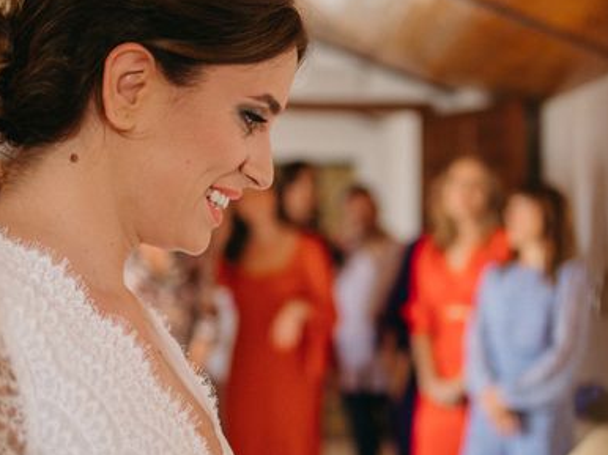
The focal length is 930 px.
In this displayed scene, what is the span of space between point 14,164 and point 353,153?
6821 millimetres

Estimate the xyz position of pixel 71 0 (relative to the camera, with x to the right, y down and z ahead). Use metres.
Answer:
(-0.18, -0.18, 0.77)

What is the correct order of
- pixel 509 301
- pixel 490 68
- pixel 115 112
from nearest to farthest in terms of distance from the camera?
pixel 115 112 → pixel 509 301 → pixel 490 68

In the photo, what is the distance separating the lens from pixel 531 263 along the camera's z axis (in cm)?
305

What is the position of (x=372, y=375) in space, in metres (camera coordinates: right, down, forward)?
(0.30, 0.64, 4.00)

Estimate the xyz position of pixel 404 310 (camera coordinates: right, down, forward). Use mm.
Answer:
(406, 339, 3764)

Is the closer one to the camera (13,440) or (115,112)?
(13,440)

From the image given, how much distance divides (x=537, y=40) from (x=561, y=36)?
495 mm

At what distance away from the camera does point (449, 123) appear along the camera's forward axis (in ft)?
16.7

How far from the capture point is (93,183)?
2.63 ft

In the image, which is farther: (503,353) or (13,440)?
(503,353)

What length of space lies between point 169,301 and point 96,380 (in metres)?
2.39

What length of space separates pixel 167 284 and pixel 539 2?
1.61 m

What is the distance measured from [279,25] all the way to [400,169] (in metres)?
6.42

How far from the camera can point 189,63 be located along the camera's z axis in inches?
30.5

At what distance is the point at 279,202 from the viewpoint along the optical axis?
11.5 feet

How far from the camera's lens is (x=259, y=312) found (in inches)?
131

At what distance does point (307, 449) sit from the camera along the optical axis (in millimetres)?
3293

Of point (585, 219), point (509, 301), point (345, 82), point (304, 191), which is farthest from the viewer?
point (345, 82)

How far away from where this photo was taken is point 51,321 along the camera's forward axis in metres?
0.72

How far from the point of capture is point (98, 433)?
695 mm

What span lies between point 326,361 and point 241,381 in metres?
0.32

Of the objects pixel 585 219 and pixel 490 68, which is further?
pixel 490 68
